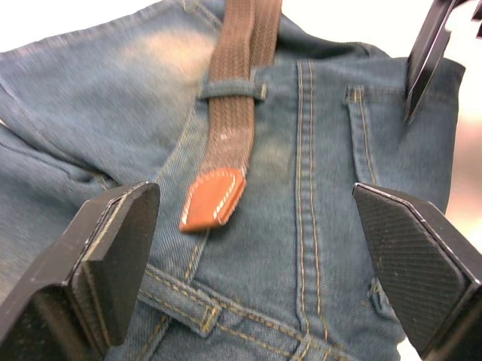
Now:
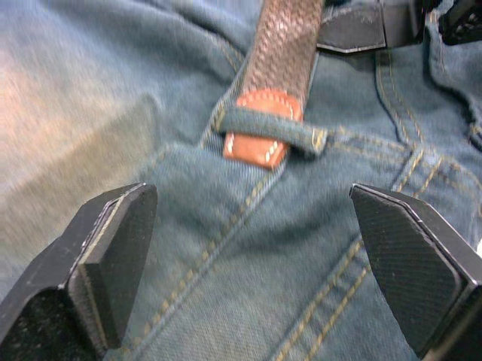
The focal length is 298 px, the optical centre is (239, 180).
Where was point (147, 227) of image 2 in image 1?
on the gripper
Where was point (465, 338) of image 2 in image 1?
on the gripper
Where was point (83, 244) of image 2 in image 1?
on the gripper
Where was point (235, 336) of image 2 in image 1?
out of view
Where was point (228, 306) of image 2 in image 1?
out of view
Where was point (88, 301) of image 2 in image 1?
on the gripper
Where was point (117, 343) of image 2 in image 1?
on the gripper
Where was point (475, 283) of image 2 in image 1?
on the gripper
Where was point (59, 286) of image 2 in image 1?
on the gripper
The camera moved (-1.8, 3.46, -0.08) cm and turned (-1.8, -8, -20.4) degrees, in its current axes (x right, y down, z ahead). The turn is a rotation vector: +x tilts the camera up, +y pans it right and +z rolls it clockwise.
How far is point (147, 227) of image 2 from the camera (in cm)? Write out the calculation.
Same point in image 1: it moves with the camera, so can't triangulate
Estimated depth ≈ 8.9 cm
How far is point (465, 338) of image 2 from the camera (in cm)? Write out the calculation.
Same point in image 1: it moves with the camera, so can't triangulate
Estimated depth ≈ 5.8 cm
